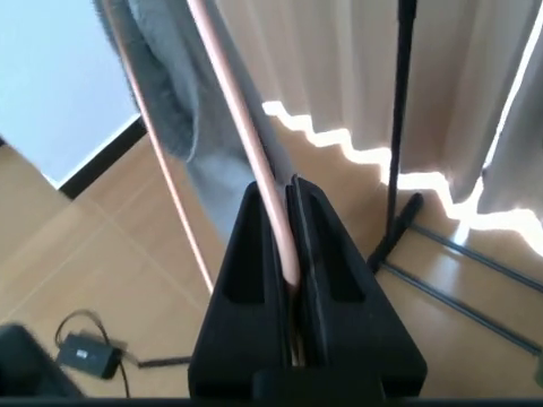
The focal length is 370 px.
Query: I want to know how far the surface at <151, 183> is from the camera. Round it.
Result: I'd estimate 153 cm.
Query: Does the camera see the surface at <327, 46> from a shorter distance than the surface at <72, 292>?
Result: Yes
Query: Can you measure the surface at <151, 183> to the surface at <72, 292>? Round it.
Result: About 52 cm, straight-line.
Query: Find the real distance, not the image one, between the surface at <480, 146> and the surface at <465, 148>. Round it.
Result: About 5 cm.
